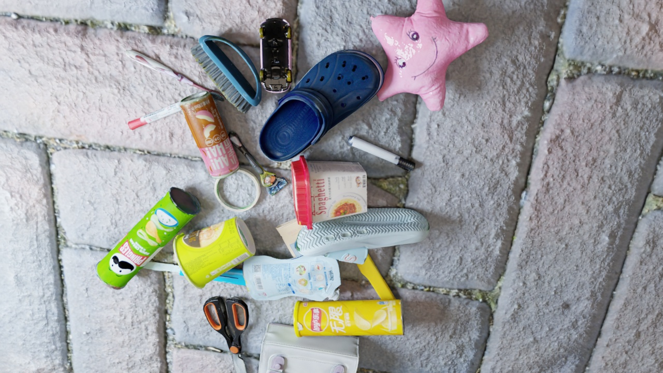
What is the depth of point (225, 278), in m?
0.953
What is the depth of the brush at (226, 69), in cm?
80.4
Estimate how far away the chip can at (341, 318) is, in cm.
93.7
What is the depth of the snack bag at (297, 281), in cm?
92.6
